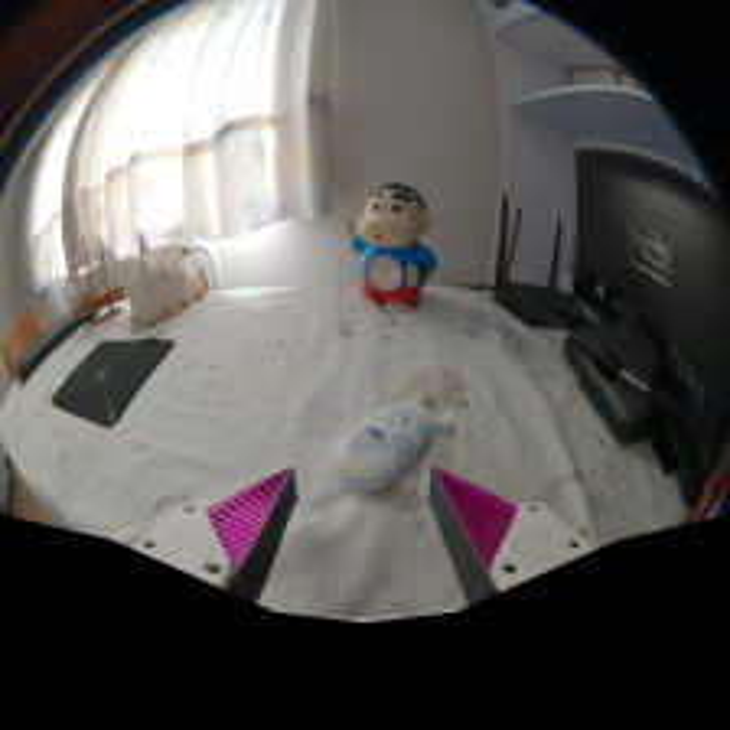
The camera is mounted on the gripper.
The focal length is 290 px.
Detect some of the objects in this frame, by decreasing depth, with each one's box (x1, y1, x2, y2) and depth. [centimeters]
cartoon figurine clock: [352, 182, 437, 310], 45.6 cm
white fabric bag: [127, 241, 209, 329], 45.3 cm
white computer mouse: [336, 404, 430, 489], 24.4 cm

